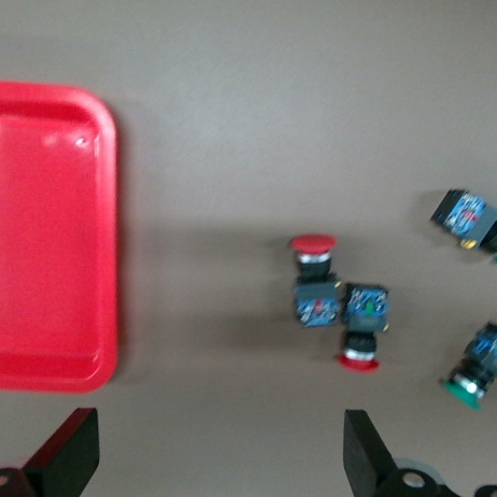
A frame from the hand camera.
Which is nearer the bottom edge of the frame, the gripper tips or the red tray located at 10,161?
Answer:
The gripper tips.
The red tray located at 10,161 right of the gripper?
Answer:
nope
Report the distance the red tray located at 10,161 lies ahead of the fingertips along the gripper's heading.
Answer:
Roughly 208 millimeters.
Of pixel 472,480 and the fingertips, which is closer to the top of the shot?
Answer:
The fingertips.
